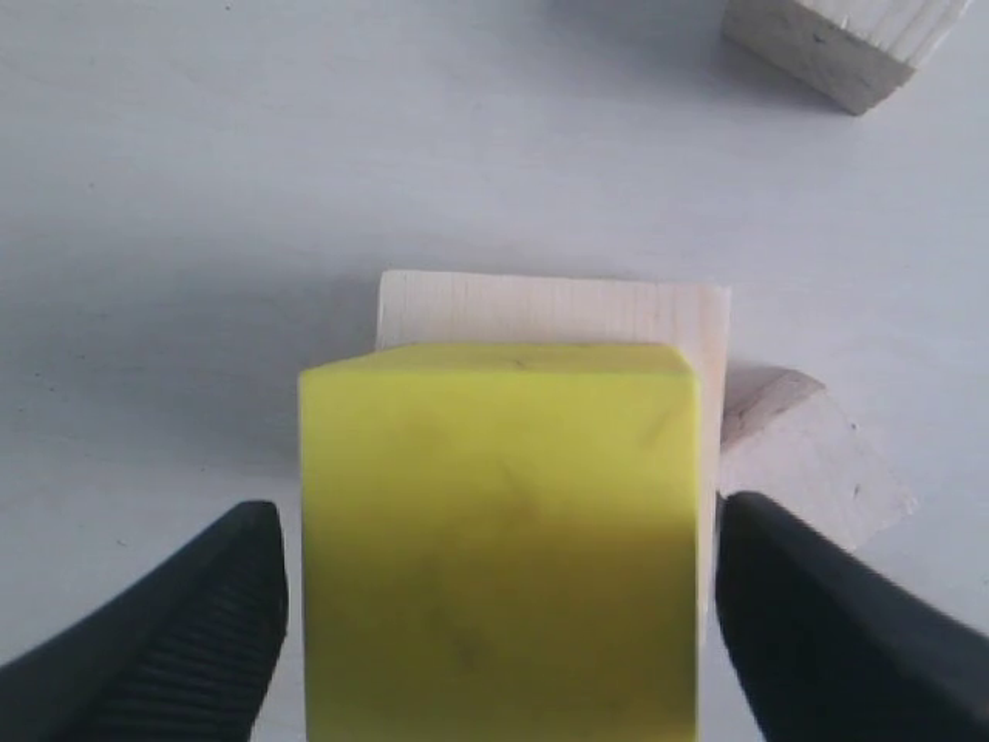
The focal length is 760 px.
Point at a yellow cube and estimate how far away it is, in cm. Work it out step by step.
Pixel: (499, 493)
Edge pixels: (305, 543), (694, 543)
Size in pixels = 694 - 305 = 389 px
Physical size: about 5.8 cm
Depth = focal length * physical size / size in pixels = 760 * 5.8 / 389 = 11.3 cm
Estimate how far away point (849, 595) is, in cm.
8.6
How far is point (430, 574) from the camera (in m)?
0.114
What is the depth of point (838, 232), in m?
0.231
